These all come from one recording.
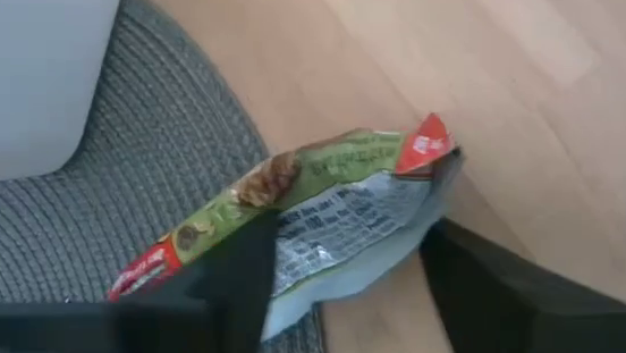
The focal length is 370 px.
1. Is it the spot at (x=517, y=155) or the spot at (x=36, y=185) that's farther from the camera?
spot at (x=36, y=185)
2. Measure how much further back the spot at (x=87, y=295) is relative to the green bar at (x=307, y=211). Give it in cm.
5.5
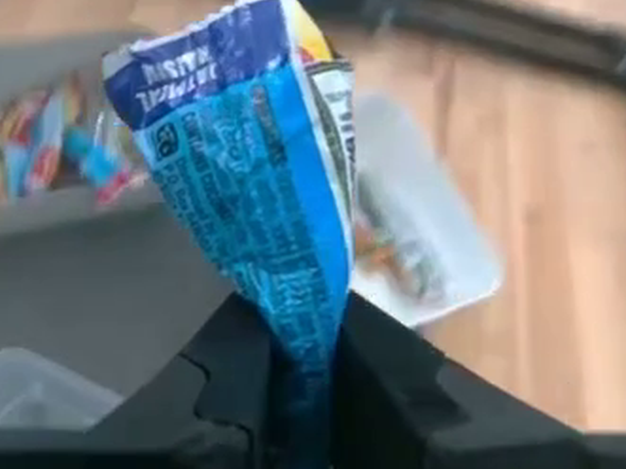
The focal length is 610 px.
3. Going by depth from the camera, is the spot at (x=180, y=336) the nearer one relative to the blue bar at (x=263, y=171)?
no
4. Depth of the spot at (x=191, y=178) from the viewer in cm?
8.1
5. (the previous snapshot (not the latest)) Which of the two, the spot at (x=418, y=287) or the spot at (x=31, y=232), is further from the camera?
spot at (x=31, y=232)
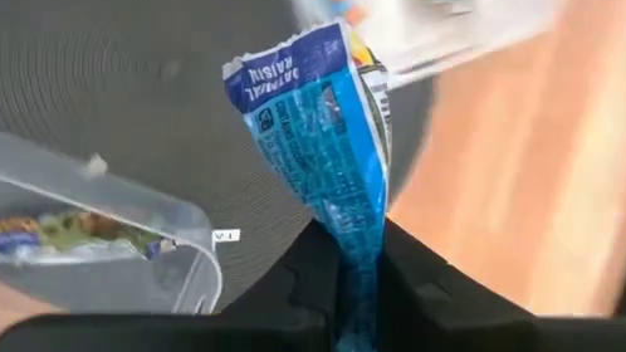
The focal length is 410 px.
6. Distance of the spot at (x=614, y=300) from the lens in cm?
38.3
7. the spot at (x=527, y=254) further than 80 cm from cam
no
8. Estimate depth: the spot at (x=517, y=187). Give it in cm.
33.1
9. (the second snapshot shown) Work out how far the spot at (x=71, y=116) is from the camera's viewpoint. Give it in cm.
51.5
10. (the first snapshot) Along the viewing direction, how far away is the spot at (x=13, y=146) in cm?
11.8
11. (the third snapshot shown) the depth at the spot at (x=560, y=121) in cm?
31.9
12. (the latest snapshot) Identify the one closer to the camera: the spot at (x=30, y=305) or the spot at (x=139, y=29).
spot at (x=139, y=29)
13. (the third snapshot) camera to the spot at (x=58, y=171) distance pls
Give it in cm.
26.0
